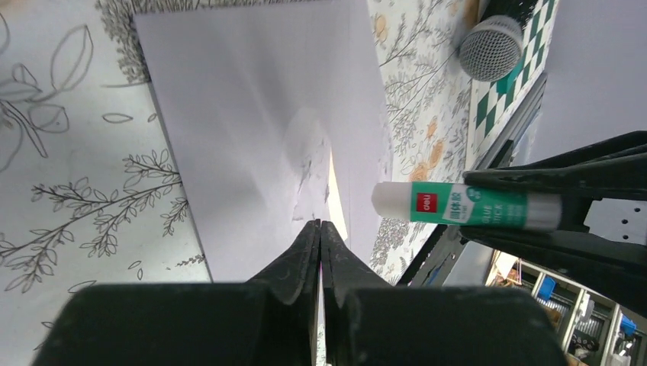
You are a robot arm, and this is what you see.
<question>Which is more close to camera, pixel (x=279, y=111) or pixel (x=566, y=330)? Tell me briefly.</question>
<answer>Pixel (x=279, y=111) is closer to the camera.</answer>
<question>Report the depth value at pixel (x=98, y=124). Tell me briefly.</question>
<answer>It's about 4.2 inches away.</answer>
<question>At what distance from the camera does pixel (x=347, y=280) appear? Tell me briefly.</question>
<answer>Approximately 3.2 inches.</answer>
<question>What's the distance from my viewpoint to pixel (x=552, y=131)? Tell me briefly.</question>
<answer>Approximately 28.6 inches.</answer>
